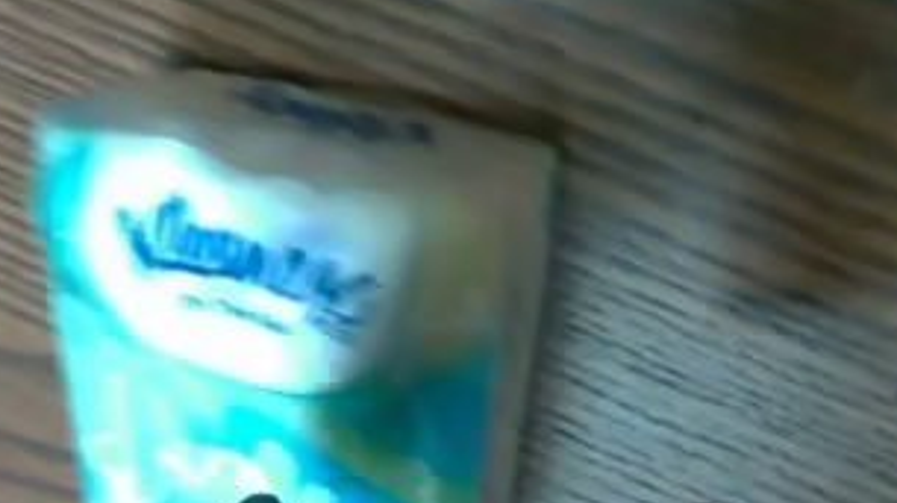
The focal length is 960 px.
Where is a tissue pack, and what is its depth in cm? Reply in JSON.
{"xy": [298, 383], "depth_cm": 9.9}
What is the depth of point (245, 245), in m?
0.096
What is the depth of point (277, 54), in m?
0.116
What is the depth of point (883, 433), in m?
0.114
